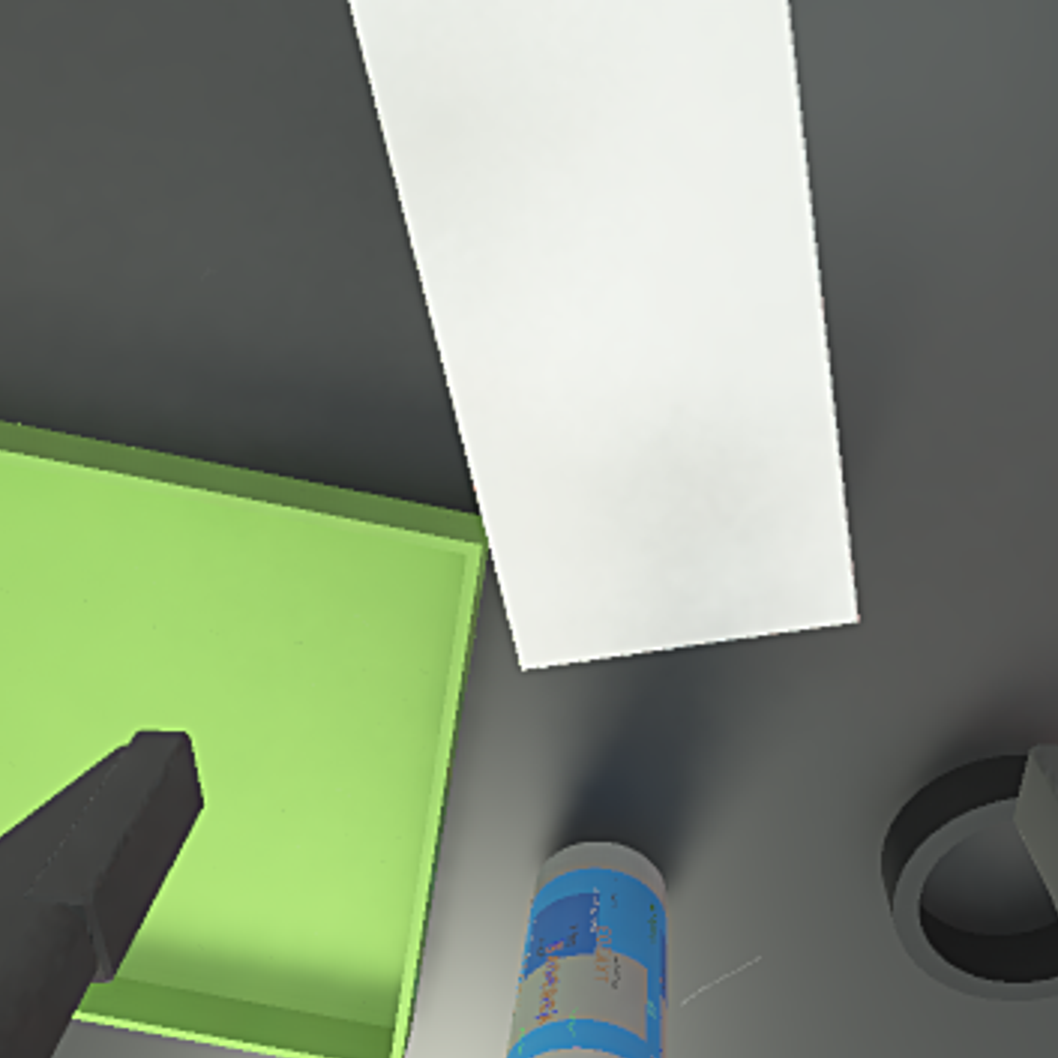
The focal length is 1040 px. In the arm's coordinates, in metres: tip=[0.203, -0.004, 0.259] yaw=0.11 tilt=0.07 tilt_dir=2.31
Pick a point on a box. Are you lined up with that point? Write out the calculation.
Box: at (624, 310)
Going straight down, the gripper lands at: (644, 355)
Offset right in the picture ≈ -0.006 m
Offset up in the picture ≈ 0.012 m
Picture right, in the arm's axes = (cos(yaw), sin(yaw)) = (cos(0.11), sin(0.11)) = (0.994, 0.110)
Picture up, in the arm's axes = (-sin(yaw), cos(yaw)) = (-0.110, 0.994)
Move = offset right * picture right + offset up * picture up = -0.006 * (0.994, 0.110) + 0.012 * (-0.110, 0.994) = (-0.007, 0.011) m
Goal = tip + move = (0.203, -0.004) + (-0.007, 0.011) = (0.196, 0.007) m
Length of the move = sqrt((-0.007)^2 + 0.011^2) = 0.013 m
Lined up (within 0.02 m)? 0.013 < 0.02, so yes
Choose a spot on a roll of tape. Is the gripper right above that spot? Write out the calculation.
Roll of tape: at (951, 945)
Going straight down, the gripper lands at: (644, 355)
Offset right in the picture ≈ 0.123 m
Offset up in the picture ≈ -0.234 m
Picture right, in the arm's axes = (cos(yaw), sin(yaw)) = (cos(0.11), sin(0.11)) = (0.994, 0.110)
Picture up, in the arm's axes = (-sin(yaw), cos(yaw)) = (-0.110, 0.994)
Move = offset right * picture right + offset up * picture up = 0.123 * (0.994, 0.110) + (-0.234) * (-0.110, 0.994) = (0.148, -0.219) m
Goal = tip + move = (0.203, -0.004) + (0.148, -0.219) = (0.351, -0.223) m
Length of the move = sqrt(0.148^2 + (-0.219)^2) = 0.264 m
Lined up (within 0.02 m)? 0.264 >= 0.02, so no
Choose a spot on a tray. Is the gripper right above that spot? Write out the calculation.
Tray: at (97, 633)
Going straight down, the gripper lands at: (644, 355)
Offset right in the picture ≈ -0.194 m
Offset up in the picture ≈ -0.117 m
Picture right, in the arm's axes = (cos(yaw), sin(yaw)) = (cos(0.11), sin(0.11)) = (0.994, 0.110)
Picture up, in the arm's axes = (-sin(yaw), cos(yaw)) = (-0.110, 0.994)
Move = offset right * picture right + offset up * picture up = -0.194 * (0.994, 0.110) + (-0.117) * (-0.110, 0.994) = (-0.180, -0.138) m
Goal = tip + move = (0.203, -0.004) + (-0.180, -0.138) = (0.023, -0.142) m
Length of the move = sqrt((-0.180)^2 + (-0.138)^2) = 0.227 m
Lined up (within 0.02 m)? 0.227 >= 0.02, so no
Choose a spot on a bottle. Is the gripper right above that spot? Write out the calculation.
Bottle: at (591, 969)
Going straight down, the gripper lands at: (644, 355)
Offset right in the picture ≈ -0.011 m
Offset up in the picture ≈ -0.202 m
Picture right, in the arm's axes = (cos(yaw), sin(yaw)) = (cos(0.11), sin(0.11)) = (0.994, 0.110)
Picture up, in the arm's axes = (-sin(yaw), cos(yaw)) = (-0.110, 0.994)
Move = offset right * picture right + offset up * picture up = -0.011 * (0.994, 0.110) + (-0.202) * (-0.110, 0.994) = (0.011, -0.202) m
Goal = tip + move = (0.203, -0.004) + (0.011, -0.202) = (0.214, -0.206) m
Length of the move = sqrt(0.011^2 + (-0.202)^2) = 0.202 m
Lined up (within 0.02 m)? 0.202 >= 0.02, so no
